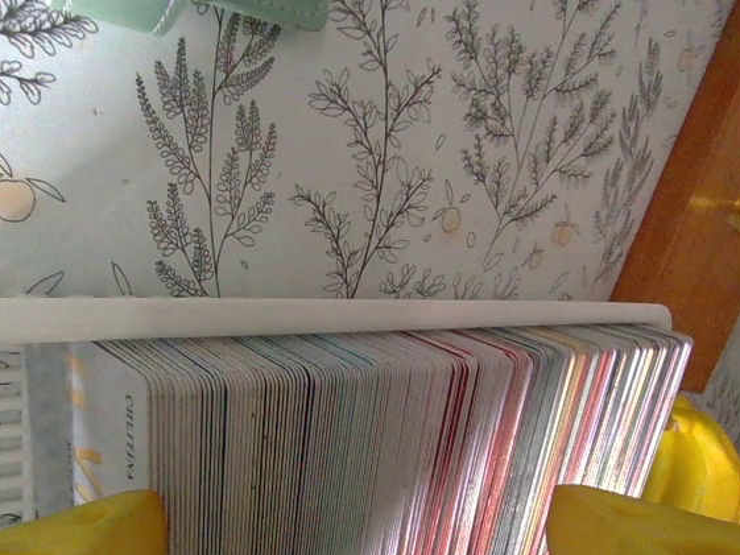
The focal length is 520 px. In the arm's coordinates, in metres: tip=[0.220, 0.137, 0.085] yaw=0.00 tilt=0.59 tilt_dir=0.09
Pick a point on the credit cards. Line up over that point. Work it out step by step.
Credit cards: at (387, 448)
Where the gripper would land: (306, 459)
Error right in the image ≈ 0.021 m
Error up in the image ≈ -0.006 m, ignoring height (the point only appears above the landing spot because of the viewpoint)
Image right, in the arm's axes = (cos(yaw), sin(yaw)) = (cos(0.00), sin(0.00)) = (1.000, 0.000)
Image up, in the arm's axes = (-sin(yaw), cos(yaw)) = (0.000, 1.000)
Move = error right · image right + error up · image up = 0.021 · (1.000, 0.000) + (-0.006) · (0.000, 1.000) = (0.021, -0.006) m
New position = tip + move = (0.220, 0.137) + (0.021, -0.006) = (0.241, 0.131) m
Distance to move = √(0.021² + (-0.006)²) = 0.022 m
Lined up already (within 0.02 m)? 0.022 ≥ 0.02, so no
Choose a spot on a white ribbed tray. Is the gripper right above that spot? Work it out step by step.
White ribbed tray: at (253, 317)
Where the gripper would land: (306, 459)
Error right in the image ≈ -0.002 m
Error up in the image ≈ 0.028 m
Image right, in the arm's axes = (cos(yaw), sin(yaw)) = (cos(0.00), sin(0.00)) = (1.000, 0.000)
Image up, in the arm's axes = (-sin(yaw), cos(yaw)) = (0.000, 1.000)
Move = error right · image right + error up · image up = -0.002 · (1.000, 0.000) + 0.028 · (0.000, 1.000) = (-0.002, 0.028) m
New position = tip + move = (0.220, 0.137) + (-0.002, 0.028) = (0.218, 0.165) m
Distance to move = √((-0.002)² + 0.028²) = 0.028 m
Lined up (within 0.02 m)? 0.028 ≥ 0.02, so no
